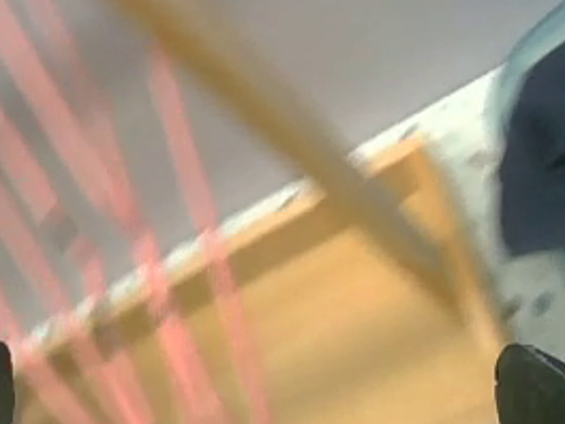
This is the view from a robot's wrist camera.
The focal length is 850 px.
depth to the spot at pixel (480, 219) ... 64cm.
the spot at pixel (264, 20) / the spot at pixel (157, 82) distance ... 10cm.
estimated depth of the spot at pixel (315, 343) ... 66cm.
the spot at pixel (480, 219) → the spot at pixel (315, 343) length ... 16cm.
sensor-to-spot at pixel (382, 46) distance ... 66cm.
